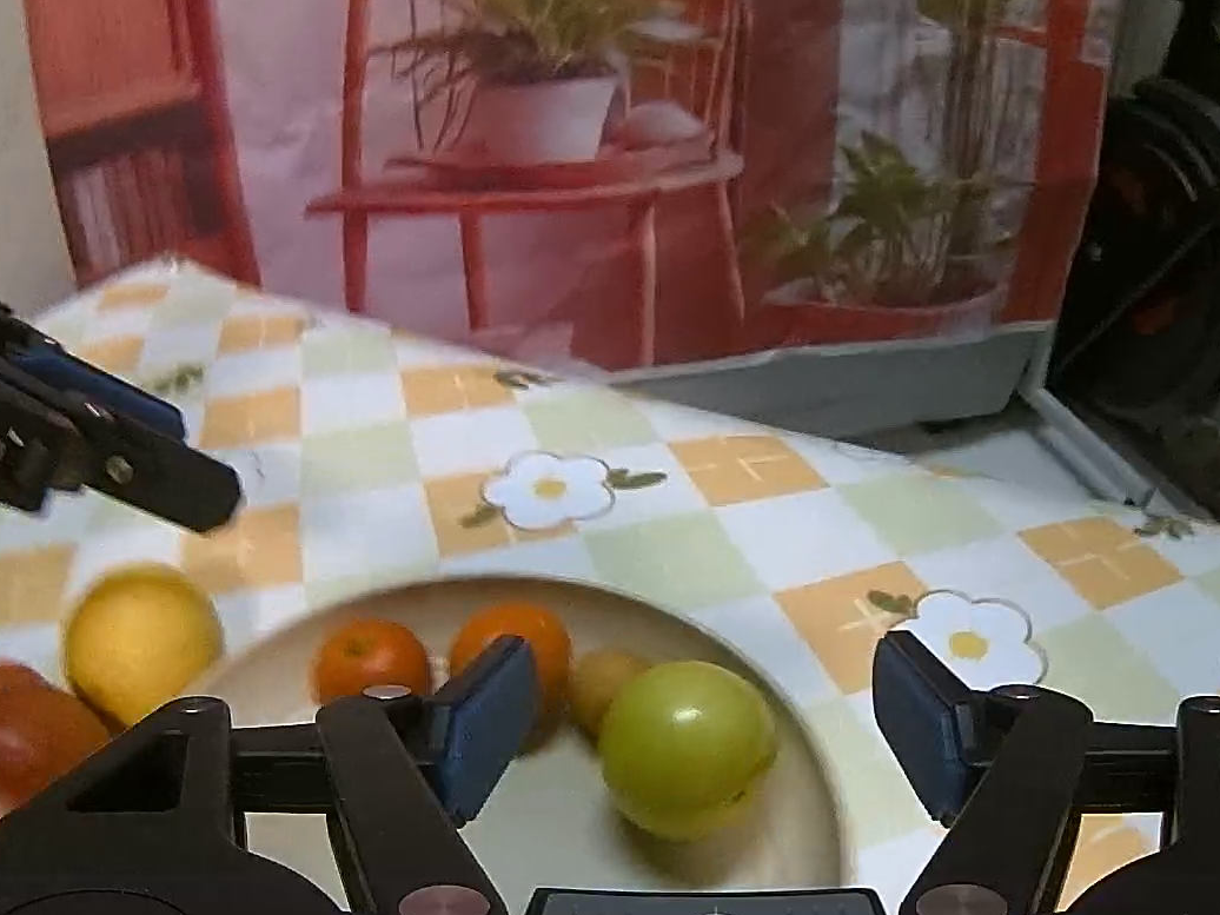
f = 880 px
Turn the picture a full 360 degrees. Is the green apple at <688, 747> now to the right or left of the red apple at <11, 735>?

right

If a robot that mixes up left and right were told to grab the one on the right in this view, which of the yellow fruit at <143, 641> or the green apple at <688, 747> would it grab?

the yellow fruit

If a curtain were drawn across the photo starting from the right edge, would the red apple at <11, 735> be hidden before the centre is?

no

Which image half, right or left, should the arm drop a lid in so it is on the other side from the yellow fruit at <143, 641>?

right

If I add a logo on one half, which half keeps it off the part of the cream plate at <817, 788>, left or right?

left

